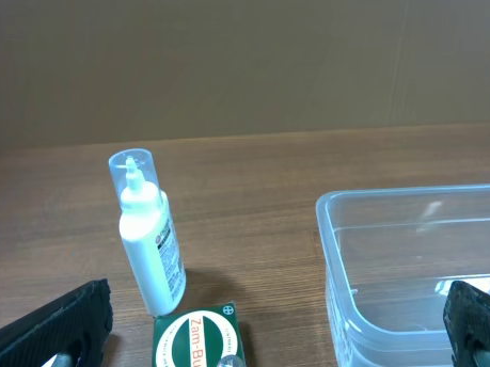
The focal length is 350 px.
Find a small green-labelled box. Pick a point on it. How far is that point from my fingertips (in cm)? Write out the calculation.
Where the fingertips would meet: at (278, 298), depth ≈ 9.5 cm
Small green-labelled box: at (198, 338), depth ≈ 24.2 cm
Forward = object depth - fingertip depth = 24.2 - 9.5 = 14.7 cm
Right of the fingertips ≈ -5.8 cm
Down from the fingertips ≈ 8.0 cm
Total distance = √(forward² + right² + down²) = √(14.7² + (-5.8)² + 8.0²) = 17.7 cm
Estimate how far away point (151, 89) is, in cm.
56.0
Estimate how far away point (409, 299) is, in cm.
30.2
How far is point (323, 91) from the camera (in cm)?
59.1
